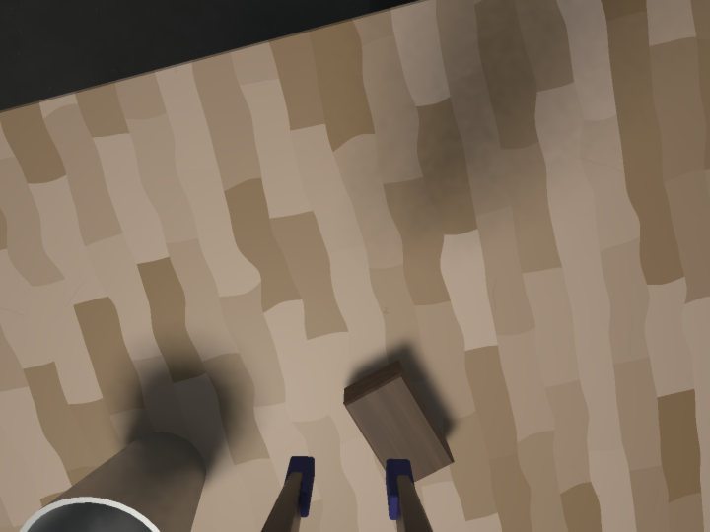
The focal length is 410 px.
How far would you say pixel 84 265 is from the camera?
0.26 metres

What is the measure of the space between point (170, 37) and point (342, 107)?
85.3 cm

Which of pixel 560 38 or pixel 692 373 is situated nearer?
pixel 560 38

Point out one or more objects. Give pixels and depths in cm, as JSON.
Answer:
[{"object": "cup", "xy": [135, 487], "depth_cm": 21.4}, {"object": "block", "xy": [396, 421], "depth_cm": 24.8}]

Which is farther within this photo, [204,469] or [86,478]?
[204,469]

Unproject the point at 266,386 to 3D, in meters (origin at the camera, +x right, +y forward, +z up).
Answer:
(-0.058, 0.270, -0.079)

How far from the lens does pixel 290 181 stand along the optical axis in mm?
248

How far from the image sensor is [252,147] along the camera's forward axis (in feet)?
0.80

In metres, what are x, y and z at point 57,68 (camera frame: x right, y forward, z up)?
(-0.645, 0.898, 0.429)

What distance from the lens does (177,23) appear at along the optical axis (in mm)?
882

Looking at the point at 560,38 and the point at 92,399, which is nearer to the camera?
the point at 560,38

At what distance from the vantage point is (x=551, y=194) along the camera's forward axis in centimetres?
24.9

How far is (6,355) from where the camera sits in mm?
267

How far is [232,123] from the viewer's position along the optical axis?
242 millimetres

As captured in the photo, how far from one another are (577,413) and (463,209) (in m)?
0.15

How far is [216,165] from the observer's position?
0.25 meters

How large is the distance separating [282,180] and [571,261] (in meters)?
0.18

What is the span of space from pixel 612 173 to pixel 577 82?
0.189 ft
